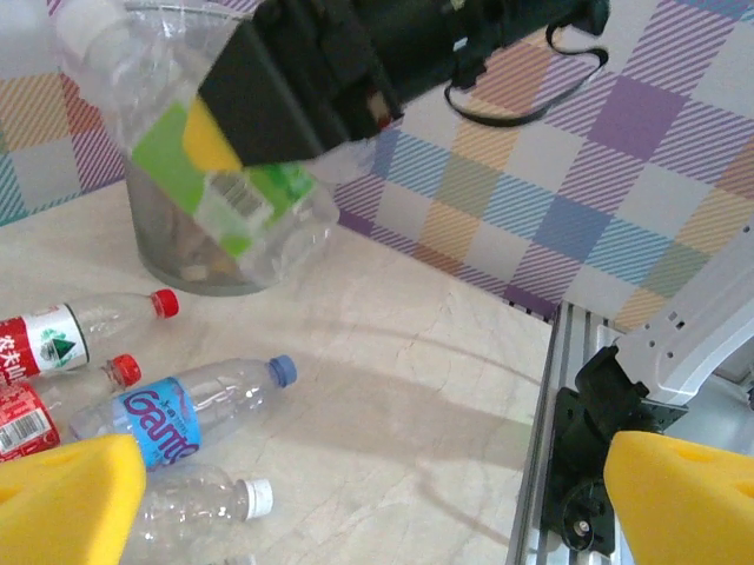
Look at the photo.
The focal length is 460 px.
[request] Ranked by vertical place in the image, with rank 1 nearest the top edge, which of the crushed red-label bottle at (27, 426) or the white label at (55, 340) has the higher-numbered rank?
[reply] the crushed red-label bottle
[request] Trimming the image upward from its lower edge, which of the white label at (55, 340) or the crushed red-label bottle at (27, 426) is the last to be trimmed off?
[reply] the white label
